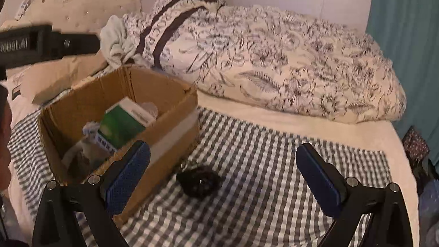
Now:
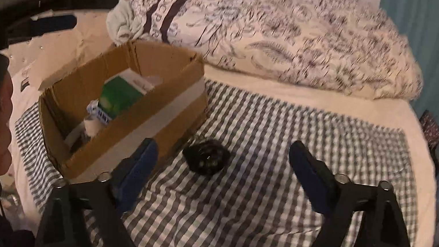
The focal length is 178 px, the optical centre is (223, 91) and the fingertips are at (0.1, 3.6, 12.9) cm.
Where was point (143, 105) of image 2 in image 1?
[144, 137]
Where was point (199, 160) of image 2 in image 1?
[193, 185]
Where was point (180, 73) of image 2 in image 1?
[177, 106]
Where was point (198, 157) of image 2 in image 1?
[191, 182]
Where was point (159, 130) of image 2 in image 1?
[157, 159]
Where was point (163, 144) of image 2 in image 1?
[158, 171]
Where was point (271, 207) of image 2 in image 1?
[258, 225]
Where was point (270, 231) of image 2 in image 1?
[259, 246]
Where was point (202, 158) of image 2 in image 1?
[195, 183]
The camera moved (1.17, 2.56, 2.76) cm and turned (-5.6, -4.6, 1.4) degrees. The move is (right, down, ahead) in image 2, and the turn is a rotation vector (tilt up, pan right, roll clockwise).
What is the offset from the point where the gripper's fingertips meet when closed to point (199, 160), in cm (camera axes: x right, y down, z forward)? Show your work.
Match in image 1: (193, 185)
Lens distortion: too large to triangulate
Depth by eye ≈ 27.9 cm
Right of the camera ≈ -4.0 cm
Down from the camera ≈ 11.5 cm
Offset = (right, down, depth) - fingertips = (-4.0, 11.5, 27.9) - (0.1, 3.6, 12.9) = (-4.1, 7.9, 15.0) cm
Between the fingers? no
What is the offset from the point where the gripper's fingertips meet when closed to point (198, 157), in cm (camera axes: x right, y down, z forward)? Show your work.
Match in image 1: (191, 182)
Lens distortion: too large to triangulate
Depth by eye ≈ 28.3 cm
Right of the camera ≈ -4.3 cm
Down from the camera ≈ 11.0 cm
Offset = (right, down, depth) - fingertips = (-4.3, 11.0, 28.3) - (0.1, 3.6, 12.9) = (-4.4, 7.4, 15.4) cm
Between the fingers? no
